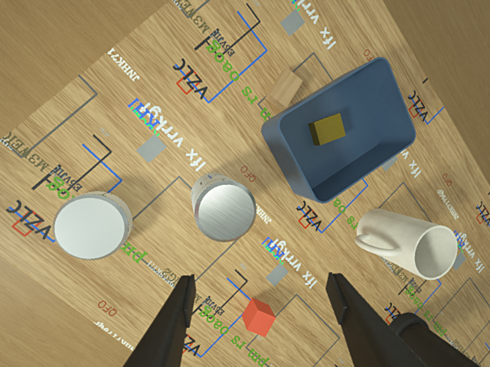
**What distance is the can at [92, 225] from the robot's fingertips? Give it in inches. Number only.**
10.7

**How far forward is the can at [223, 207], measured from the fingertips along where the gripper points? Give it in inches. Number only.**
5.2

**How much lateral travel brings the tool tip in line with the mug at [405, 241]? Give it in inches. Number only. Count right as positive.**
8.7

